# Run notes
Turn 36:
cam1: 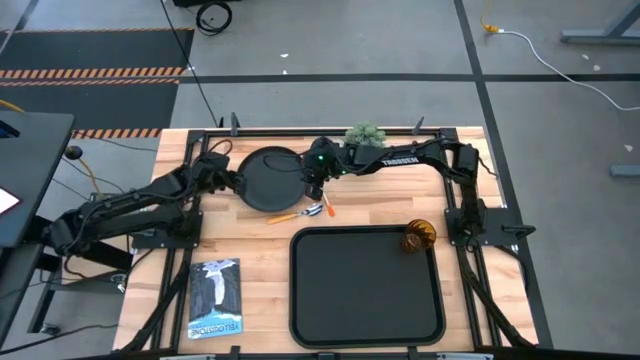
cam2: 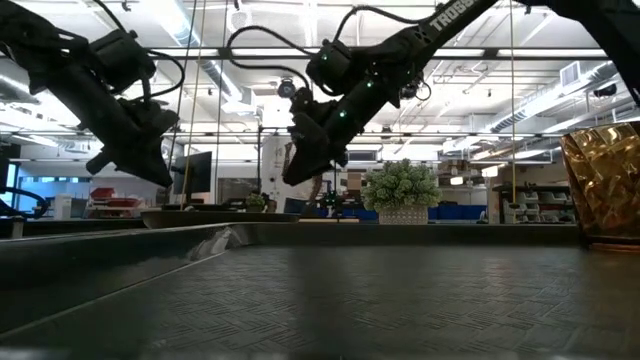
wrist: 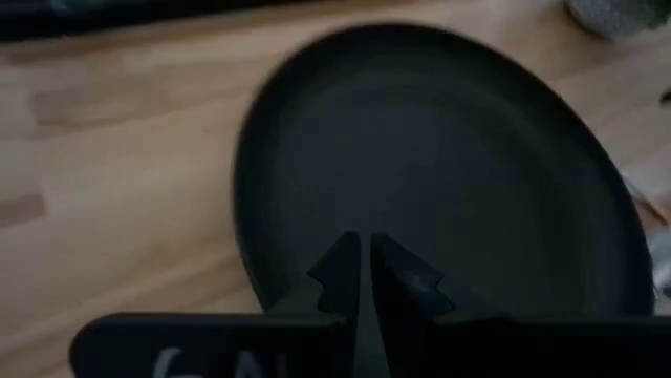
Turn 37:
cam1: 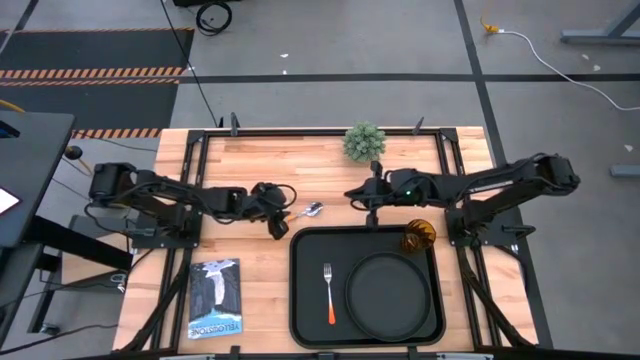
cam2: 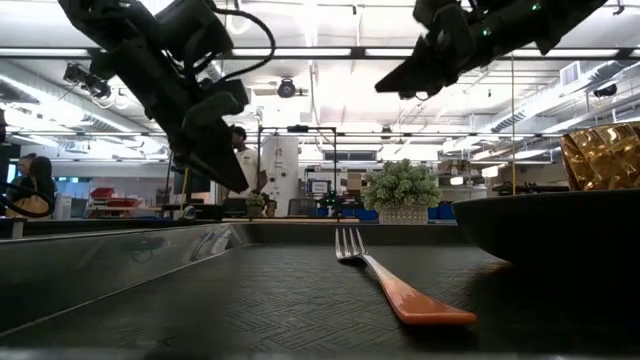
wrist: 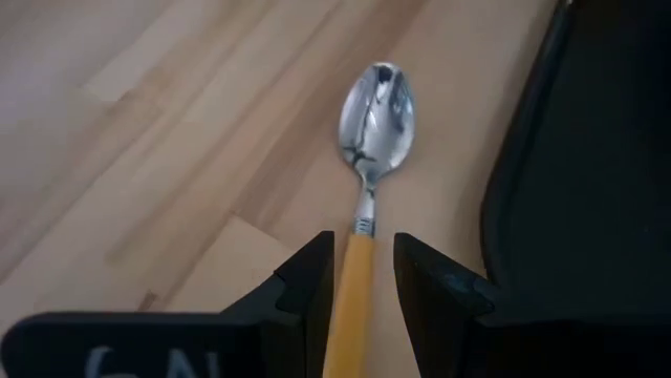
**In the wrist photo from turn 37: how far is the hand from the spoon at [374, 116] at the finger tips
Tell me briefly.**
9.4 cm in a straight line.

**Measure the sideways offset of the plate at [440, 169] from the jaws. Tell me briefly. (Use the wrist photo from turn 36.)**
Around 5.9 cm to the right.

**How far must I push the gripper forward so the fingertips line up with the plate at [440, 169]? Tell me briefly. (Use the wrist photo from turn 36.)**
About 12.4 cm.

